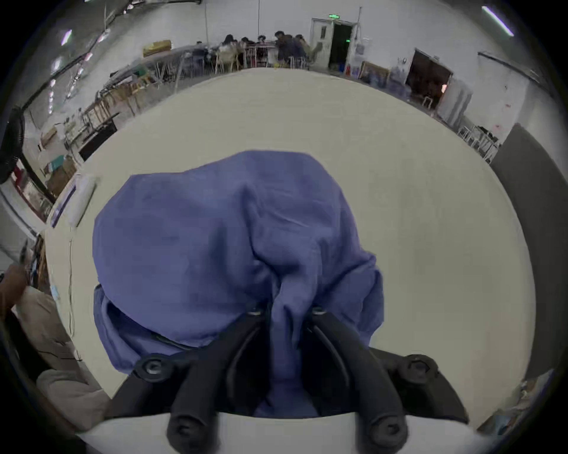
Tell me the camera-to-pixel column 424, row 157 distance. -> 0.294 meters
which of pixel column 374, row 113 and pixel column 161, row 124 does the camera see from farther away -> pixel column 374, row 113
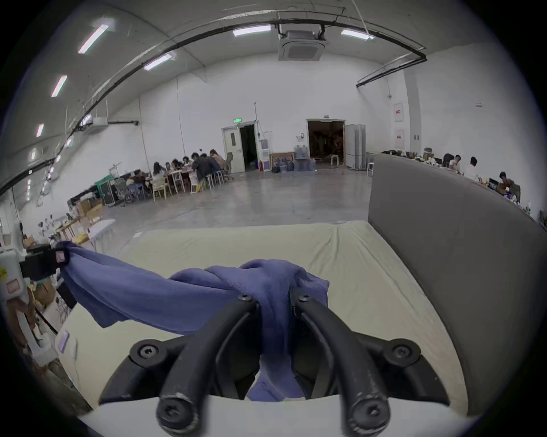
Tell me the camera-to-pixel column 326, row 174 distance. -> 5.263 meters
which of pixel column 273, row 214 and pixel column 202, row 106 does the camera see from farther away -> pixel column 202, row 106
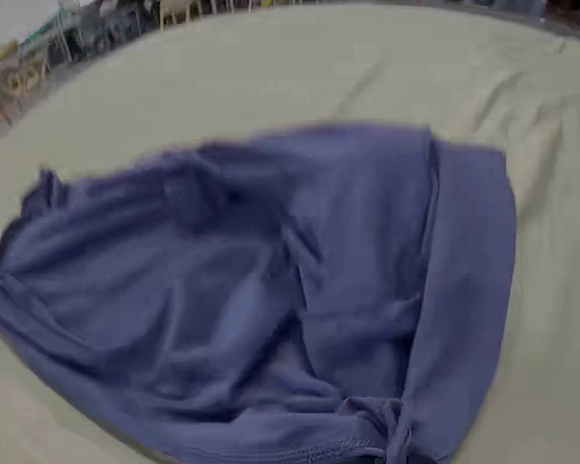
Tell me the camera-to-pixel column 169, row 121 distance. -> 0.447 meters
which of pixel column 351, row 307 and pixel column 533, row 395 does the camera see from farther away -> pixel column 351, row 307
